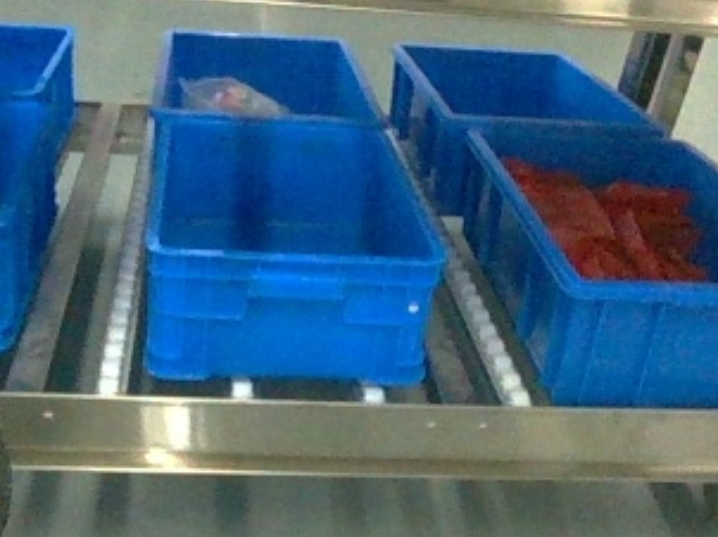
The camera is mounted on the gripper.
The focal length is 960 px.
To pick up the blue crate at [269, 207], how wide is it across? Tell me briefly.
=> Somewhere near 1.0 feet.
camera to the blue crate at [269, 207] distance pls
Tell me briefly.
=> Around 4.7 feet.
